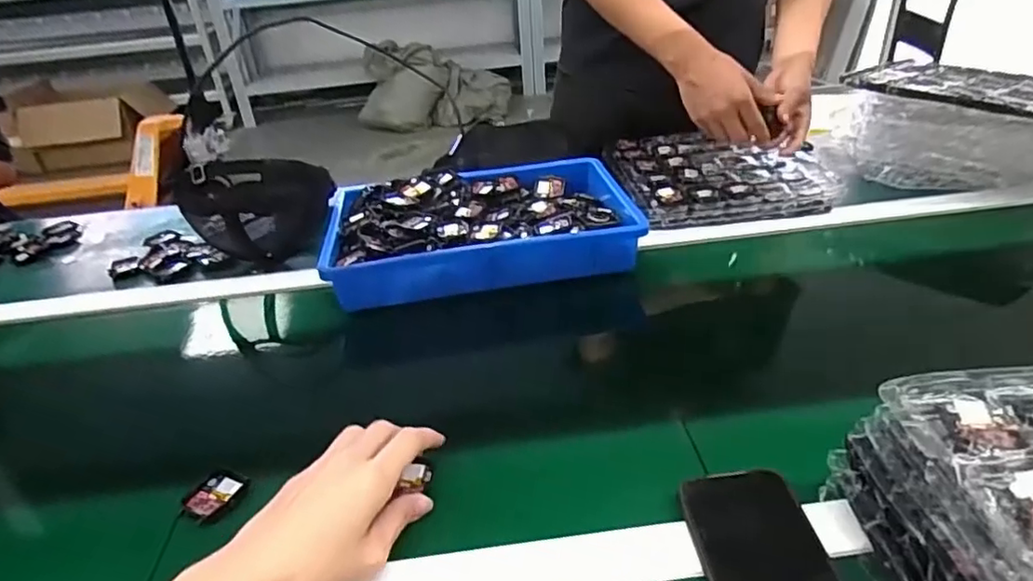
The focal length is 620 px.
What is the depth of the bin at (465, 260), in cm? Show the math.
Opposite edges: (316, 267), (648, 219)
True size ≈ 42.6 cm
Size in the image = √((648 - 316)² + (267 - 219)²) = 335 px
Distance from the camera = focal length × true size / size in the image = 620 × 42.6 / 335 = 78.8 cm
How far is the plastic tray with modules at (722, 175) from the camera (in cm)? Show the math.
Opposite edges: (623, 188), (828, 169)
True size ≈ 31.1 cm
Size in the image = √((828 - 623)² + (188 - 169)²) = 206 px
Distance from the camera = focal length × true size / size in the image = 620 × 31.1 / 206 = 93.6 cm
